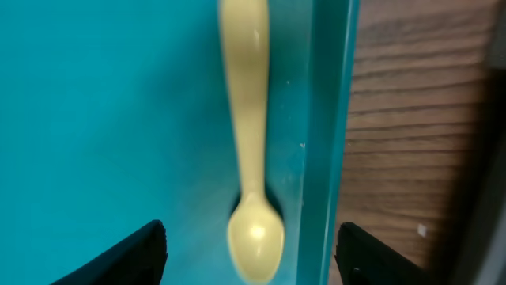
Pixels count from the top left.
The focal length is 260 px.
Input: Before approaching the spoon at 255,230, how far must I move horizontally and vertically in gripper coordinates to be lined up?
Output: right by 0.3 centimeters, then down by 3.5 centimeters
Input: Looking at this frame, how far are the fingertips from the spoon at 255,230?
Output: 5.3 centimeters
